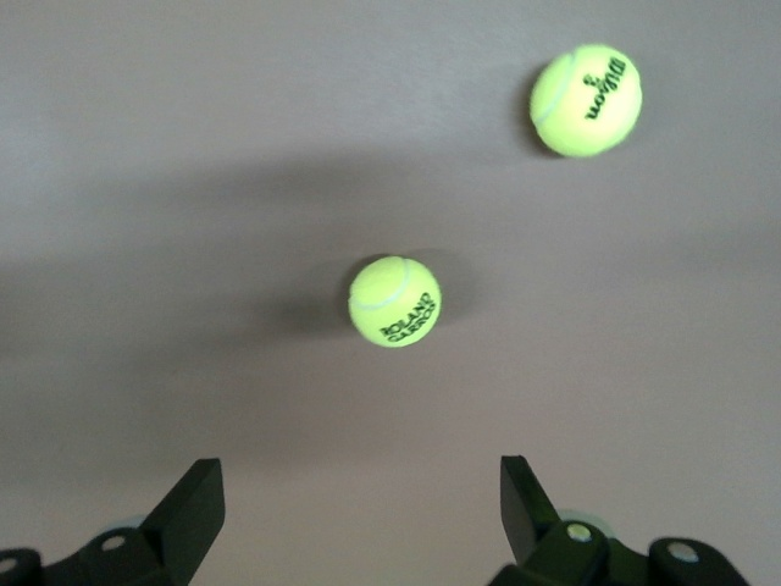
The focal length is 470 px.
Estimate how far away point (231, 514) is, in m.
0.463
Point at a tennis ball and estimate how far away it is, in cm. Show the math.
Location: (587, 97)
Edges: (564, 55), (610, 148)
Apparent size = √((610 - 564)² + (148 - 55)²) = 104 px
Actual size ≈ 6.7 cm
Depth = focal length × actual size / apparent size = 470 × 6.7 / 104 = 30.3 cm
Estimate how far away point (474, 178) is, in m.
0.365
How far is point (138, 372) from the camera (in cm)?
41.0
